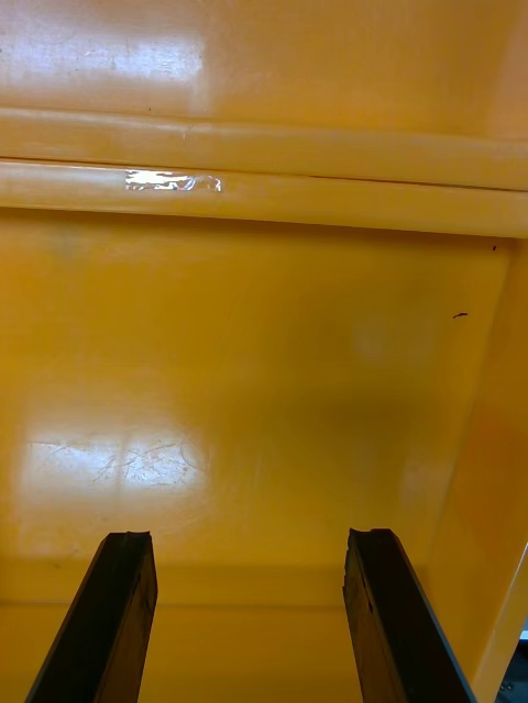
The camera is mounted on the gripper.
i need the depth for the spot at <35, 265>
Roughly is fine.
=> approximately 8 inches
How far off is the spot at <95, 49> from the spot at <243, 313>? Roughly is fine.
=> approximately 5 inches
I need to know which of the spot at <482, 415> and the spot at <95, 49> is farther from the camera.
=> the spot at <482, 415>
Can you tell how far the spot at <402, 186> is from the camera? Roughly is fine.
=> approximately 6 inches
